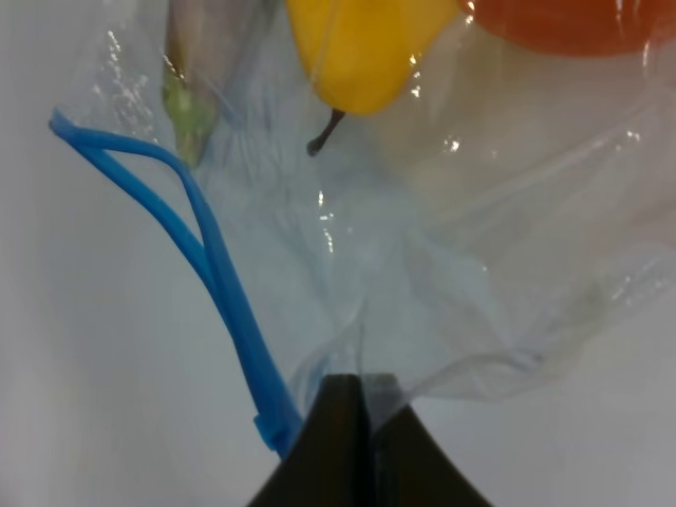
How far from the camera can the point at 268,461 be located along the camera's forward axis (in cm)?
27.2

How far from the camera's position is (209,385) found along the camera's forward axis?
0.975 ft

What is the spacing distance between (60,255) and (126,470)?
0.130 m

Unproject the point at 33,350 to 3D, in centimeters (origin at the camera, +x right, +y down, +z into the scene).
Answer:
(-19.0, 5.8, 40.3)

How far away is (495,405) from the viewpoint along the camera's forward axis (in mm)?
200

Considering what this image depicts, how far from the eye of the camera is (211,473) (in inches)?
11.73

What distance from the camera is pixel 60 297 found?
37.9 centimetres

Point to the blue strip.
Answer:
[228,306]

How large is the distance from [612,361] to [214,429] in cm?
18.5

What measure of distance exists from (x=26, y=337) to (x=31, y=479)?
0.092 m

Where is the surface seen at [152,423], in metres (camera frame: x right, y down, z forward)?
(-0.094, 0.085, 0.328)

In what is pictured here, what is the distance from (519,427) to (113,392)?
0.773 ft

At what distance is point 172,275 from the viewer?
1.027 feet

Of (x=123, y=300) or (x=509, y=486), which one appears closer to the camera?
(x=509, y=486)

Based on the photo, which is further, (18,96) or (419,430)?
(18,96)

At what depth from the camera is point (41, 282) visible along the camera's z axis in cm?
39.2

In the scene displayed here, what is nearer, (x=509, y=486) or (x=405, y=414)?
(x=405, y=414)

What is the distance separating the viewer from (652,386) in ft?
0.558
